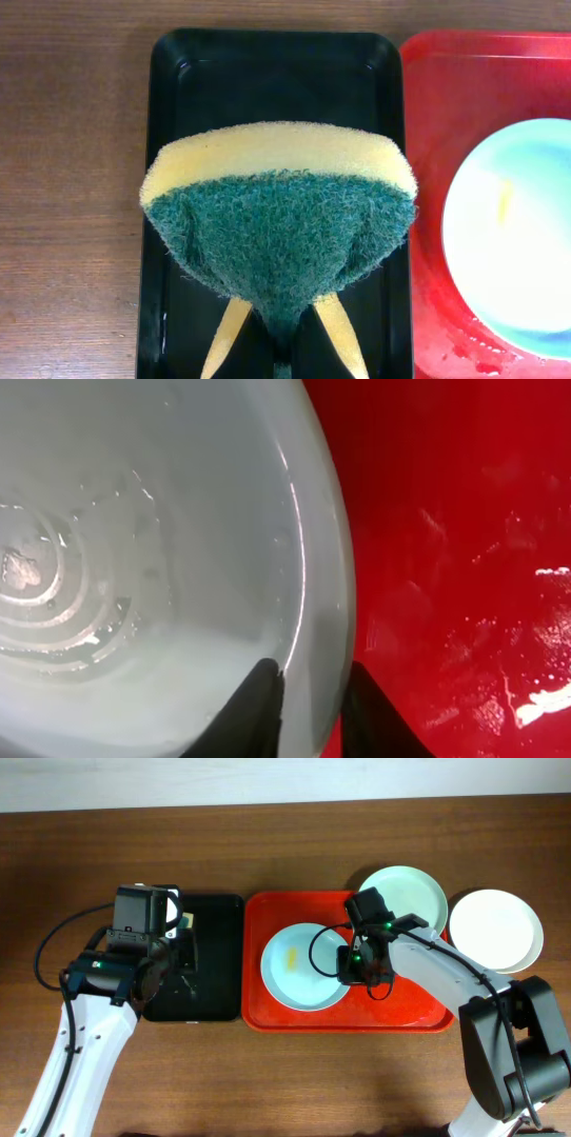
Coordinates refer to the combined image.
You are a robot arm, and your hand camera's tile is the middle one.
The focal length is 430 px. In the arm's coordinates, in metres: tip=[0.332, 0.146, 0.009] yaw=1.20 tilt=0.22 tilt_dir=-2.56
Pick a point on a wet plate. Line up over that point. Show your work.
Wet plate: at (87, 526)
Going straight down, the gripper lands at: (312, 658)
Offset right in the image ≈ -0.059 m
Offset up in the image ≈ 0.027 m
Image right, in the arm's axes = (cos(yaw), sin(yaw)) = (cos(1.20), sin(1.20)) = (0.362, 0.932)
Image up, in the arm's axes = (-sin(yaw), cos(yaw)) = (-0.932, 0.362)
Move = offset right · image right + offset up · image up = -0.059 · (0.362, 0.932) + 0.027 · (-0.932, 0.362) = (-0.047, -0.045) m
New position = tip + move = (0.332, 0.146) + (-0.047, -0.045) = (0.285, 0.101) m
Distance to move = √((-0.047)² + (-0.045)²) = 0.065 m
Lined up before the move (within 0.02 m)? 0.065 ≥ 0.02, so no
